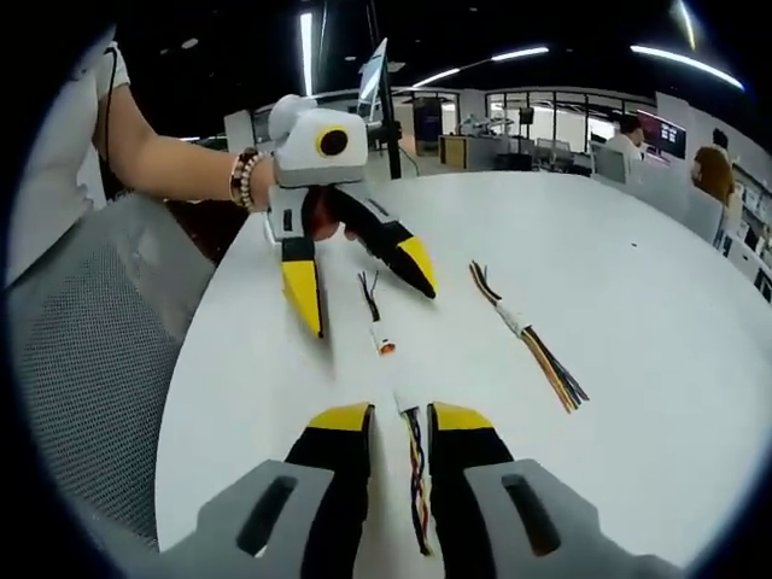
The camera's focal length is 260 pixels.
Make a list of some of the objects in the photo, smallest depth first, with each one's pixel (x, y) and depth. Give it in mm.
1. wire connector cable: [420, 508], 82 mm
2. wire connector cable: [569, 393], 117 mm
3. wire connector cable: [384, 345], 164 mm
4. beaded bracelet: [244, 164], 205 mm
5. computer monitor: [526, 115], 3276 mm
6. gray mesh chair: [542, 150], 4057 mm

